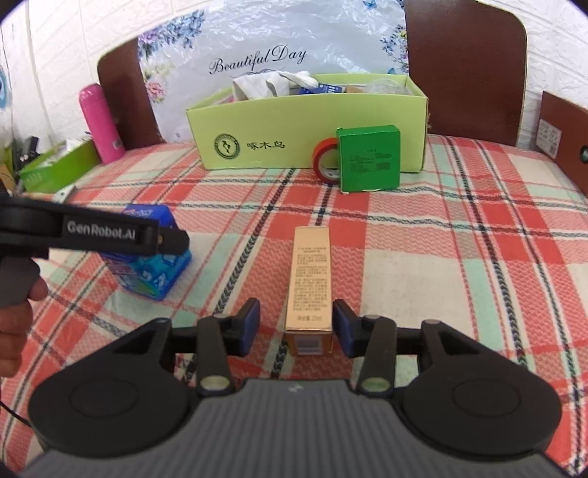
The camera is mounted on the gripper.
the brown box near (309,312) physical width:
0.023 m
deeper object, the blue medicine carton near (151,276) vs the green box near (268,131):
the green box
